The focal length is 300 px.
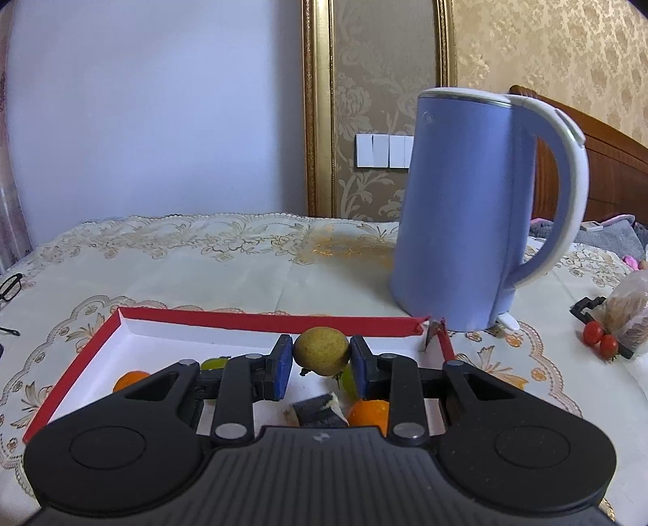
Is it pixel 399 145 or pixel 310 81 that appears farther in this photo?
pixel 399 145

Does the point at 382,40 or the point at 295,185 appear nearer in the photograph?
the point at 382,40

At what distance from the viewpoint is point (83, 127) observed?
27.69 inches

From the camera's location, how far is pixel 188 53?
0.651m

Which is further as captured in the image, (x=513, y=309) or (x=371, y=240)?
(x=371, y=240)

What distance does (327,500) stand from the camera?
3.9cm

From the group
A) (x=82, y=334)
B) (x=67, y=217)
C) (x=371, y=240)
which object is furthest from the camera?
(x=67, y=217)

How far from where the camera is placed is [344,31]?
59.0 cm

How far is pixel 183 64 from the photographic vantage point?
0.667 metres

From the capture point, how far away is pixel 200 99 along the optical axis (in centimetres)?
72.5

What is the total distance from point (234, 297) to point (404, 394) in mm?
298

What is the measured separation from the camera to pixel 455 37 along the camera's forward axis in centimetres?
57.5

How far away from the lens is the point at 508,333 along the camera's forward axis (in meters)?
0.272

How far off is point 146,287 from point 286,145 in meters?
0.602

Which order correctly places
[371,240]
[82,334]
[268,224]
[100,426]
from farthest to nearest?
[268,224], [371,240], [82,334], [100,426]

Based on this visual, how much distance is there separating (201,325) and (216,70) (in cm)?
76.9

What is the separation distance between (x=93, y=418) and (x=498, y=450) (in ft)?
0.290

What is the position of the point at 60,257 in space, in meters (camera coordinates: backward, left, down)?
(-0.462, 0.541, -0.026)

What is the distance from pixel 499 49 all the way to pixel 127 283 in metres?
1.118

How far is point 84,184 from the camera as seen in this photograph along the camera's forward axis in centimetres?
79.7

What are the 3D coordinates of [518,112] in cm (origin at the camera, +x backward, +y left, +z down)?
(-18.4, -16.2, -12.8)

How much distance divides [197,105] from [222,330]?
2.475ft

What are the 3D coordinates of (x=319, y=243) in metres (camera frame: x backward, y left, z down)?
(-0.468, 0.001, -0.041)
